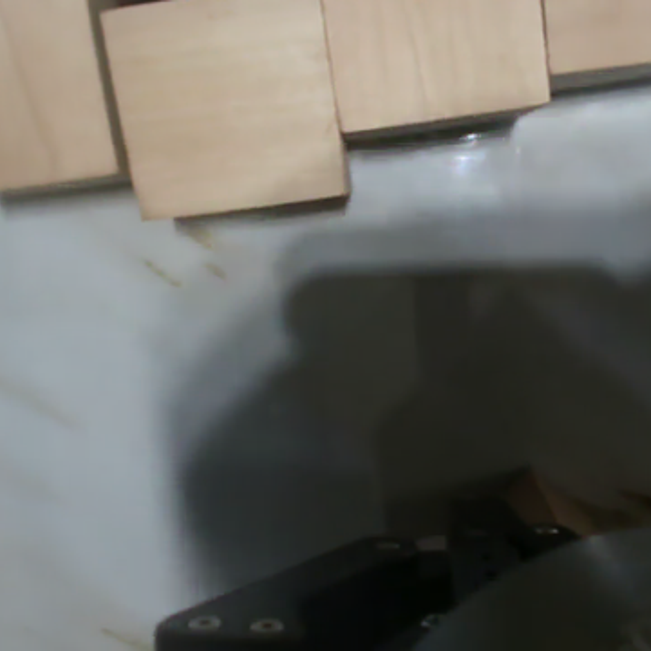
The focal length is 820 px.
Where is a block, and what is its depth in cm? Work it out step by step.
Position in the image: (223, 80)
Endpoints: (121, 117), (331, 87)
Span in the image = sqrt((331 - 121)^2 + (117 - 87)^2) = 212 px
True span: about 4.9 cm
Depth = focal length * true span / span in the image = 820 * 4.9 / 212 = 19.0 cm
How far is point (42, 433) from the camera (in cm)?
25.5
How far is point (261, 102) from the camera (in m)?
0.19
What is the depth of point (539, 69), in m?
0.18
